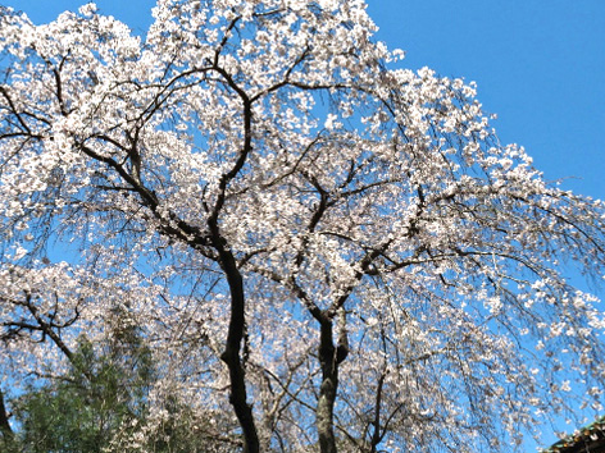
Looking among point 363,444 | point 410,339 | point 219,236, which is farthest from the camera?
point 363,444

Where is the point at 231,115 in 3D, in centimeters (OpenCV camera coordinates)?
(-94, -146, 856)

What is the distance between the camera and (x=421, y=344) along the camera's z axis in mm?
6591

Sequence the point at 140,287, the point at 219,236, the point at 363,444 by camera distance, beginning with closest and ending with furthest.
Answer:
the point at 219,236 → the point at 363,444 → the point at 140,287

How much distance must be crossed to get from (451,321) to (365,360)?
2.94m

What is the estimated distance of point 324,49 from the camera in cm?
683

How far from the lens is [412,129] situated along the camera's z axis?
7.02 m

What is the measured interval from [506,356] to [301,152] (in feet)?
11.6

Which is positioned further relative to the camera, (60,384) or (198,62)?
(60,384)

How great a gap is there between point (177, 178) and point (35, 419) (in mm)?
4048

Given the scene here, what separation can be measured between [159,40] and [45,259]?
9.98ft

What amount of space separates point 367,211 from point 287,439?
4.91 meters

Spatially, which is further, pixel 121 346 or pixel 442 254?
pixel 121 346

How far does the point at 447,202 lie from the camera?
26.4 ft

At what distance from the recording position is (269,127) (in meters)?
8.01

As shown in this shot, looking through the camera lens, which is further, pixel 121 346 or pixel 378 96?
pixel 121 346

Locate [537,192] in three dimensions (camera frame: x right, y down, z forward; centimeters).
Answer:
(279, -40, 781)

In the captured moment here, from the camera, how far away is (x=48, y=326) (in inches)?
486

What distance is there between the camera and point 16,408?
1024 cm

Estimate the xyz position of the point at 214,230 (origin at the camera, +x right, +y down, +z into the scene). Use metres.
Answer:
(-0.99, 0.05, 7.33)

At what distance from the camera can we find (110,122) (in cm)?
739

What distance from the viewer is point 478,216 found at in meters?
7.97

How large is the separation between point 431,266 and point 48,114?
5371mm
